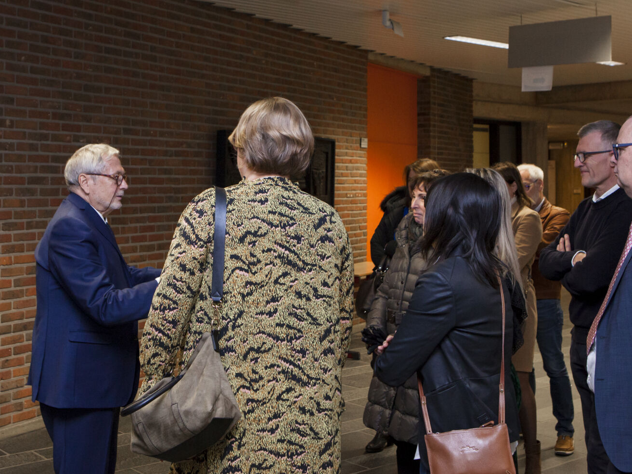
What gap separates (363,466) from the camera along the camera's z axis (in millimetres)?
4617

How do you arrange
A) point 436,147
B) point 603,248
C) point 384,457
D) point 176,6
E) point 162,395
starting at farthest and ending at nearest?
point 436,147 > point 176,6 > point 384,457 > point 603,248 > point 162,395

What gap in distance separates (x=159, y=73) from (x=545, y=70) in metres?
3.69

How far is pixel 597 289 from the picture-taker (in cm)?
318

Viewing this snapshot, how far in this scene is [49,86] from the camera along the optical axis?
5407 millimetres

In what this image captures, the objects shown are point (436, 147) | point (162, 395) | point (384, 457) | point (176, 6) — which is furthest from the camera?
point (436, 147)

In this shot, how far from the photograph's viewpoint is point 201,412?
6.13 feet

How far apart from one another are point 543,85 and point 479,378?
5.56 metres

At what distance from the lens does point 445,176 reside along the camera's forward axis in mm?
2667

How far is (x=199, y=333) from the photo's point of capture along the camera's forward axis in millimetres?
2030

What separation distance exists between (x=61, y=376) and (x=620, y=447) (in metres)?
1.93

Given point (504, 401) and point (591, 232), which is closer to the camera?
point (504, 401)

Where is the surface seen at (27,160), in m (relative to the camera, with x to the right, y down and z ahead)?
(-2.01, -0.53, 5.27)

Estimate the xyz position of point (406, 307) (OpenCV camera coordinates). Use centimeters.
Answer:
(37, 29, 319)

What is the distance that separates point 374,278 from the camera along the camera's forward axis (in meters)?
3.99

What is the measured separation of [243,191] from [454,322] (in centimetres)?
84

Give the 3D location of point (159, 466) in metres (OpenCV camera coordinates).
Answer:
(-0.95, 1.40, 4.64)

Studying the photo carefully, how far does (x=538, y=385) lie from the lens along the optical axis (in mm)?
6962

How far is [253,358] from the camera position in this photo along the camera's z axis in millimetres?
2019

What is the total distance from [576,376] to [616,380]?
1034 mm

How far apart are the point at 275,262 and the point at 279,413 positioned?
1.31 ft

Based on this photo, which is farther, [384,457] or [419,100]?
[419,100]

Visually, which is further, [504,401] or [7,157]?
[7,157]
